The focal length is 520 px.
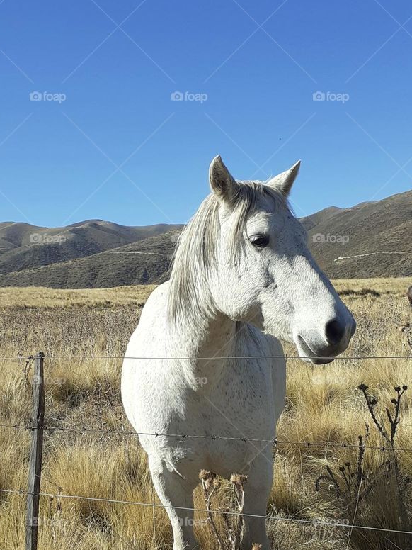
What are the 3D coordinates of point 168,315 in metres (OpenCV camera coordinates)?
(-0.19, 0.21, 2.62)

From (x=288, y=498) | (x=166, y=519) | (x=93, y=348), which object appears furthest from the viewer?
(x=93, y=348)

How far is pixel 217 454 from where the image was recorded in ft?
8.44

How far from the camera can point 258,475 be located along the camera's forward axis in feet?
8.60

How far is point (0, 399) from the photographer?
6246 millimetres

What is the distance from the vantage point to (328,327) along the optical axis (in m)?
1.89

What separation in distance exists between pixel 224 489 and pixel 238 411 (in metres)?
1.29

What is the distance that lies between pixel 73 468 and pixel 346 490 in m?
2.17

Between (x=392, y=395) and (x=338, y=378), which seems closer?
(x=392, y=395)

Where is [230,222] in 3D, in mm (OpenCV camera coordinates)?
(103, -221, 2307)

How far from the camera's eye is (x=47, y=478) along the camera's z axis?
4062 mm

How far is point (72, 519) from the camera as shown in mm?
3280

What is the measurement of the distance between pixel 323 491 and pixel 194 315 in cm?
252

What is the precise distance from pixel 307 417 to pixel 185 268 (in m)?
3.58

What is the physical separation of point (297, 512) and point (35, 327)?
10.1 m

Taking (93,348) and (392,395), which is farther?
(93,348)

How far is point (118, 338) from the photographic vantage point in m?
10.0

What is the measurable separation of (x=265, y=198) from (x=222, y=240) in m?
0.25

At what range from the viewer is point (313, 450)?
5041 mm

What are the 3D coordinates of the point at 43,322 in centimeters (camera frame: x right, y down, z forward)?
(-460, 134, 1451)

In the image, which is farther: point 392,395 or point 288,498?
point 392,395

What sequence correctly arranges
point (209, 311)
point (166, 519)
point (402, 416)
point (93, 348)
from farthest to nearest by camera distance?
point (93, 348)
point (402, 416)
point (166, 519)
point (209, 311)

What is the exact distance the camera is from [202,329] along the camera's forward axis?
247cm
